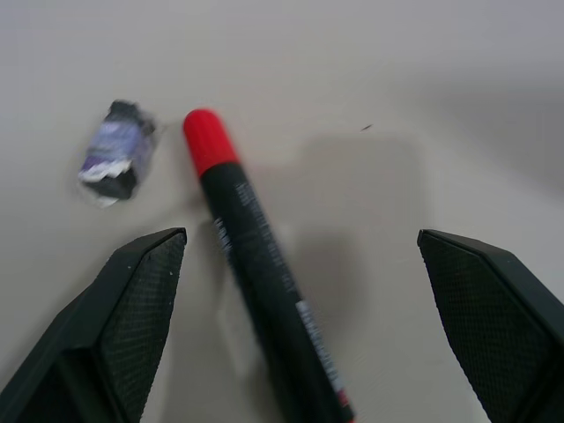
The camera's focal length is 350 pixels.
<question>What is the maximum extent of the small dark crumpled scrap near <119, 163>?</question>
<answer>4 centimeters</answer>
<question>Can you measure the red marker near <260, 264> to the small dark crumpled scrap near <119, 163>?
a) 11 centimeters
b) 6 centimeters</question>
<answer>b) 6 centimeters</answer>
